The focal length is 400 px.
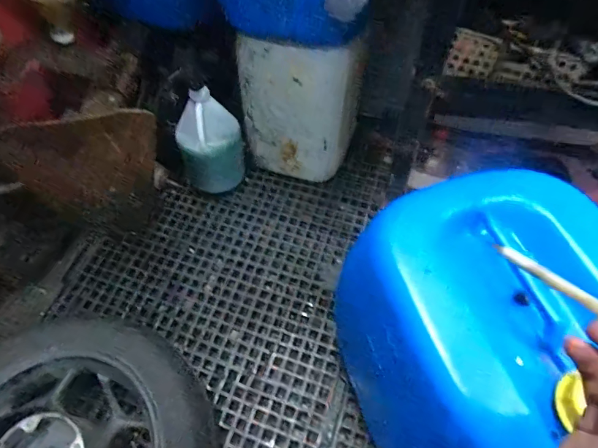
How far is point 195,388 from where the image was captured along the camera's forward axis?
66.9 cm

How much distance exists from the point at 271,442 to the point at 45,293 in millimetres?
562

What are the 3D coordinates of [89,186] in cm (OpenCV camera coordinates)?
(-43.4, -7.8, 78.6)

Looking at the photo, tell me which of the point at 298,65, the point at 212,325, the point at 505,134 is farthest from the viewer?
the point at 505,134

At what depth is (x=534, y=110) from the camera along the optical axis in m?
0.89

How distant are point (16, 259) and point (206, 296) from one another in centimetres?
37.8

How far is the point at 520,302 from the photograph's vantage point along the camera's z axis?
0.45 metres

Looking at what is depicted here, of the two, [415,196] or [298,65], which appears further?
[298,65]

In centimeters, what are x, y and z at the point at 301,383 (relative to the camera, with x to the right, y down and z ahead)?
(0.2, 30.4, 76.6)

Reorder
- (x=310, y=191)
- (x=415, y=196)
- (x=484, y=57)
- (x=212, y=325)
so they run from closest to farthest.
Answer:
(x=415, y=196), (x=484, y=57), (x=212, y=325), (x=310, y=191)

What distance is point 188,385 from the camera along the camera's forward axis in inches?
26.38

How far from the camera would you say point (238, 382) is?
29.80 inches

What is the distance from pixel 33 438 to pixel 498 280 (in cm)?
69.3

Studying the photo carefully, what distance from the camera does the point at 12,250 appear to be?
710 millimetres

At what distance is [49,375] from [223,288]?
360mm

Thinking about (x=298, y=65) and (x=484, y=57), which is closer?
(x=484, y=57)

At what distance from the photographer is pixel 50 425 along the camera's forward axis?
59.1 centimetres

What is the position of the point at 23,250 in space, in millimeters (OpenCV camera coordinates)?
(-537, 52, 732)

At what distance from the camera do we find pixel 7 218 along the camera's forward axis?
655 millimetres

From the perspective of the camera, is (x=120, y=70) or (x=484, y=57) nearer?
(x=484, y=57)

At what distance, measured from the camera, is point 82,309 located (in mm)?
842

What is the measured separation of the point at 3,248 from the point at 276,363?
21.91 inches

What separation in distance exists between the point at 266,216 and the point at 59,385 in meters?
0.55
